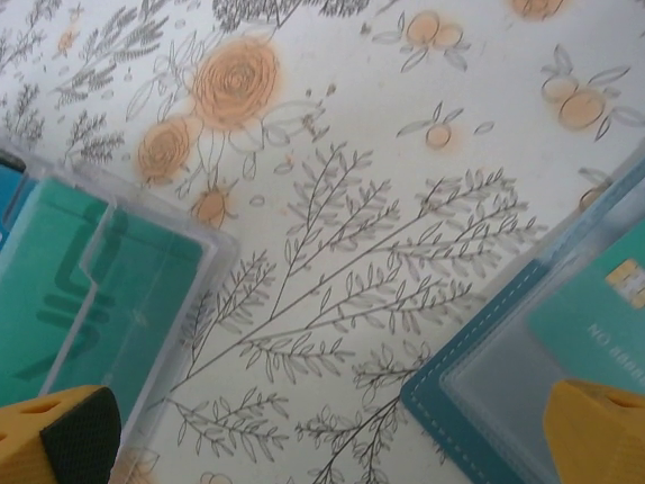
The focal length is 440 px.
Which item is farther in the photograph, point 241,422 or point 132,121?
point 132,121

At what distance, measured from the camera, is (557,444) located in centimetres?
9.0

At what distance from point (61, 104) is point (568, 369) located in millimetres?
243

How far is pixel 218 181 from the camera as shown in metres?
0.177

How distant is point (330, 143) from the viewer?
163mm

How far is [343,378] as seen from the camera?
0.475 ft

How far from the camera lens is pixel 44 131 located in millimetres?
219

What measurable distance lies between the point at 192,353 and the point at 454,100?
5.14 inches

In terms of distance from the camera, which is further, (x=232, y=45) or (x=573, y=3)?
(x=232, y=45)

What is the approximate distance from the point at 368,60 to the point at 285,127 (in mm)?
39

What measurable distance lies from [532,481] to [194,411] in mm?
112

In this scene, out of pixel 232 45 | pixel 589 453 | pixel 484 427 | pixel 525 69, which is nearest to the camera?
pixel 589 453

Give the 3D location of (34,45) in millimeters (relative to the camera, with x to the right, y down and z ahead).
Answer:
(-155, -105, 235)

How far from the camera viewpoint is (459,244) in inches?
5.52

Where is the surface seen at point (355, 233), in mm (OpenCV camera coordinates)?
(11, -3, 153)

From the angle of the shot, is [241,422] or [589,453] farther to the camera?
[241,422]

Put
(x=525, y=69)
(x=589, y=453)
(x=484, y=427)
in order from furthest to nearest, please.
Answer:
(x=525, y=69)
(x=484, y=427)
(x=589, y=453)

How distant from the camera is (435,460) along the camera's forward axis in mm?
131

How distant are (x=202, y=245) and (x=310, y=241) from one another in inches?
1.56

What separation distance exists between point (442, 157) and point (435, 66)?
0.110 ft

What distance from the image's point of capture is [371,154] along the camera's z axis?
0.156m

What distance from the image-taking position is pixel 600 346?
11.6 cm

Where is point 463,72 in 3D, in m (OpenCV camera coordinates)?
(0.048, -0.058, 0.150)
